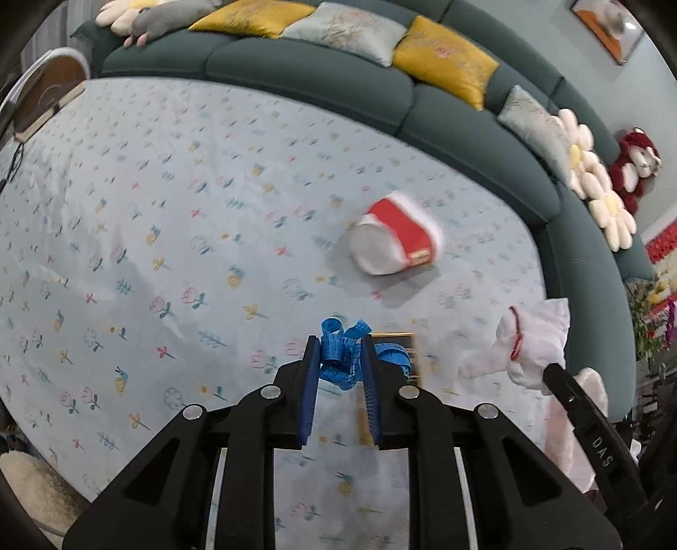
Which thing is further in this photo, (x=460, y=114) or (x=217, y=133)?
(x=460, y=114)

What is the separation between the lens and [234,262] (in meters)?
0.21

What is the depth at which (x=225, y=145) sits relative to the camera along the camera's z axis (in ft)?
0.90

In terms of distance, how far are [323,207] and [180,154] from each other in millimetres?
192

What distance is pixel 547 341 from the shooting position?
15.0 centimetres

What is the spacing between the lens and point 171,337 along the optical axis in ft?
0.55

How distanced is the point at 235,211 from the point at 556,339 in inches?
12.17

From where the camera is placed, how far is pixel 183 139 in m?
0.26

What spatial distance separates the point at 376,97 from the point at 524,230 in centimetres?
55.9

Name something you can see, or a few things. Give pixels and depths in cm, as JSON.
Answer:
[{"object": "red-and-white paper cup", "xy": [396, 246], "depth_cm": 22.0}, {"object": "crumpled blue tape measure", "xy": [341, 345], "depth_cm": 13.2}]

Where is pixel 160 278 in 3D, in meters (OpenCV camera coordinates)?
(-0.153, 0.003, 0.186)

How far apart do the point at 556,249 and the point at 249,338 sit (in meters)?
0.98

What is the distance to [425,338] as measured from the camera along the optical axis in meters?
0.23

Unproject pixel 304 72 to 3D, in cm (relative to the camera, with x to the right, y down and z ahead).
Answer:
(-10.5, -60.5, 60.2)

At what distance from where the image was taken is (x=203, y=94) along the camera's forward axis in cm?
31.8

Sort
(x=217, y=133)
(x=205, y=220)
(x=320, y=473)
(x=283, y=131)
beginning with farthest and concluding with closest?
(x=283, y=131) > (x=217, y=133) > (x=205, y=220) > (x=320, y=473)

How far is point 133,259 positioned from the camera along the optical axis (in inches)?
7.20

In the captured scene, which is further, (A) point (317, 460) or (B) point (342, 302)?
(B) point (342, 302)
